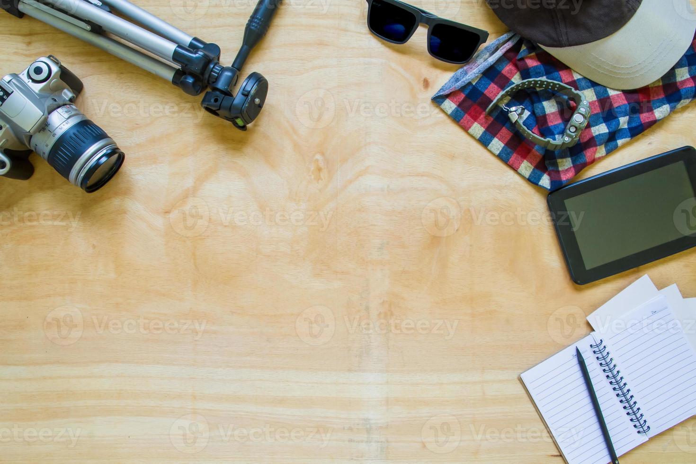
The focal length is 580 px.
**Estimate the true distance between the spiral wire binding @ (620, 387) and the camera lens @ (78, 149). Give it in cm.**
I'd say 62.9 cm.

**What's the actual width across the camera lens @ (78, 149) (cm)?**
Approximately 6.2 cm.

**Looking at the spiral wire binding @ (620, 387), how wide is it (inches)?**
It measures about 0.6 in.

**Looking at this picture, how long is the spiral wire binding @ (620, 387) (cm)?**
It's 11.1 cm long.

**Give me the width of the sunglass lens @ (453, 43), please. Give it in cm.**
5.3 cm, roughly.

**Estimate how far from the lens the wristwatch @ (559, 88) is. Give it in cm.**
That's 62.0 cm.

